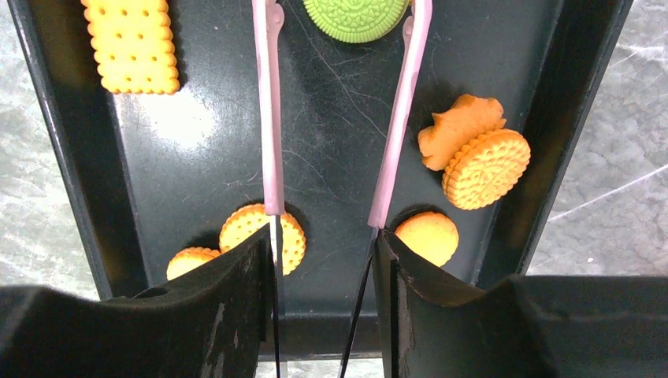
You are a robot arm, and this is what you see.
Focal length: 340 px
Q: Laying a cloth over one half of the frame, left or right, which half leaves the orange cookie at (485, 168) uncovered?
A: left
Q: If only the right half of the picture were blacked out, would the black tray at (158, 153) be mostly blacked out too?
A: no
